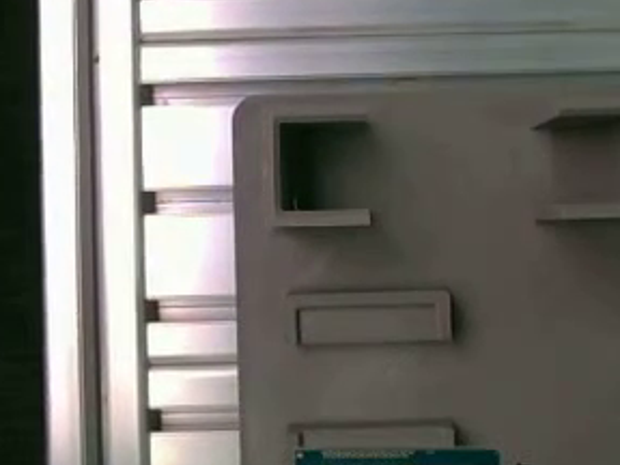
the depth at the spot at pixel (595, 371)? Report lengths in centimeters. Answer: 30.7 cm.
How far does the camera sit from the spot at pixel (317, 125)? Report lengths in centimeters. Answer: 28.7 cm.
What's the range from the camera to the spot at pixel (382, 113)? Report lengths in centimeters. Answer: 30.9 cm.
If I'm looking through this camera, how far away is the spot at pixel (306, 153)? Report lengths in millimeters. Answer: 309 mm.
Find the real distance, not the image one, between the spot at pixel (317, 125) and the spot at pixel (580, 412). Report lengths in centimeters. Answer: 14.0 cm.
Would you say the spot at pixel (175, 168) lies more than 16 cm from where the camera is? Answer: Yes.
